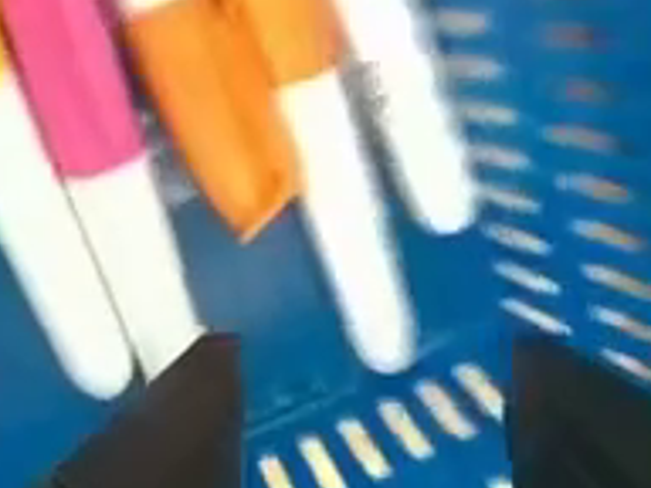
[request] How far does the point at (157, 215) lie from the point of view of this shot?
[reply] roughly 15.4 cm
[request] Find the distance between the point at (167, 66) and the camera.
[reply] roughly 14.5 cm
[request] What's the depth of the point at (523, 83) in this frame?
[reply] roughly 14.2 cm
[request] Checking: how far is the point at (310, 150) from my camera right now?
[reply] roughly 15.6 cm
